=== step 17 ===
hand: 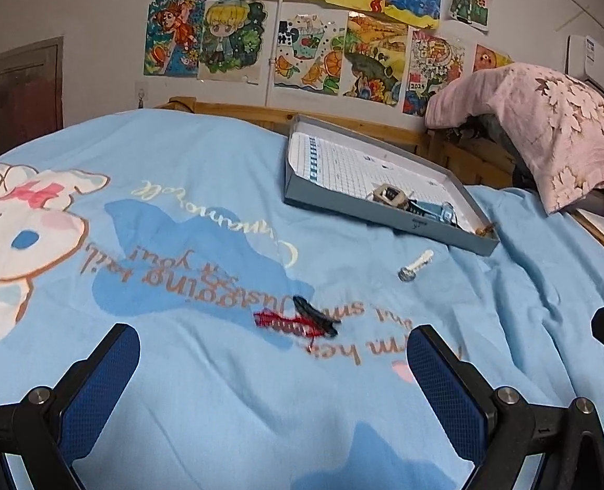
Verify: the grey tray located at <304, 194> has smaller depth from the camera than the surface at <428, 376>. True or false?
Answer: false
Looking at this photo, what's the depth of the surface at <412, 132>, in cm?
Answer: 123.8 cm
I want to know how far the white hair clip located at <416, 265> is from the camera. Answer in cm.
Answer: 38.2 cm
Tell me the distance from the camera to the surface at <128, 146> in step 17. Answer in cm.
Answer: 37.2 cm
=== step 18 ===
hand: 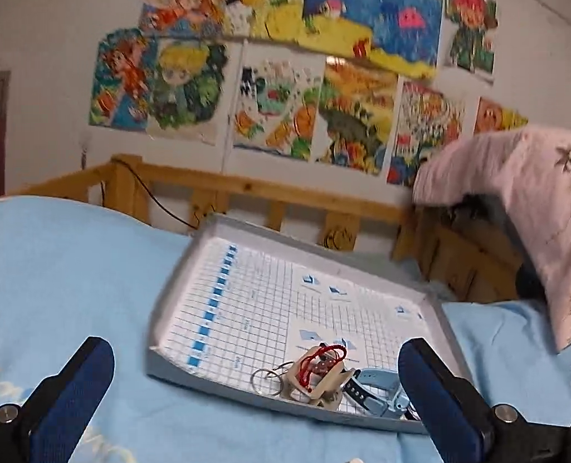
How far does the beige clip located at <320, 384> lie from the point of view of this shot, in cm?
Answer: 27.0 cm
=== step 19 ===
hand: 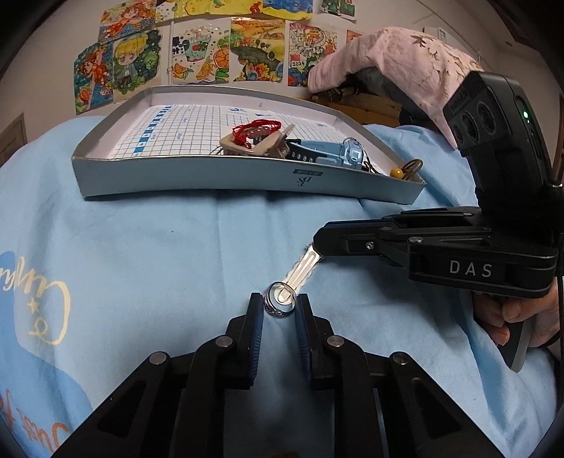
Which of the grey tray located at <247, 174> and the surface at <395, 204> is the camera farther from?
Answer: the surface at <395, 204>
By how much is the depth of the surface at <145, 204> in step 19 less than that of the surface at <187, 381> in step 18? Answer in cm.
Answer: 11.7 cm
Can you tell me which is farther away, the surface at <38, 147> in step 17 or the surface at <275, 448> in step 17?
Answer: the surface at <38, 147> in step 17
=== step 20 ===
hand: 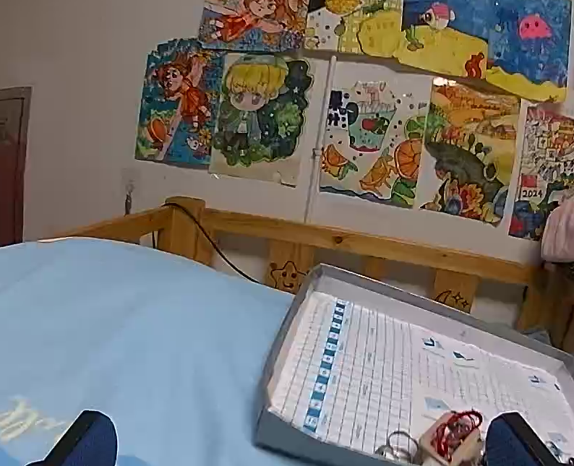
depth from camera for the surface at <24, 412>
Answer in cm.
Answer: 23.7 cm
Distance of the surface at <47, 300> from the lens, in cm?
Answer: 36.0 cm
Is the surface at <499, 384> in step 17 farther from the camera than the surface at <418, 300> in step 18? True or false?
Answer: false
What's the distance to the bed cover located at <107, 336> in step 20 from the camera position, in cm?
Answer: 33.1 cm
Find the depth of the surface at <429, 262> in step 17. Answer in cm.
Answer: 39.2 cm
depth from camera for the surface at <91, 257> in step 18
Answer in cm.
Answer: 31.5 cm
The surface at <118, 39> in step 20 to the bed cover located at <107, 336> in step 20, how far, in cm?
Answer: 120.9 cm
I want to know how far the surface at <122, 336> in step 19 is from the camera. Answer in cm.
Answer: 7.6 cm
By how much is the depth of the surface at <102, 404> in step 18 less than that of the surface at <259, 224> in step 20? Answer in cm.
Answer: 99.1 cm
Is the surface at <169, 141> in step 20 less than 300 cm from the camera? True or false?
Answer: true
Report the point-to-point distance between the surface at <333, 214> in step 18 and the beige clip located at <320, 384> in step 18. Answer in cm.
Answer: 89.5 cm
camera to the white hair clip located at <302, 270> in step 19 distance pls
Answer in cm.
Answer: 12.6 cm
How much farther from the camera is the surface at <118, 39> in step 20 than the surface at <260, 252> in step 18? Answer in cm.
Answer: 77.2 cm
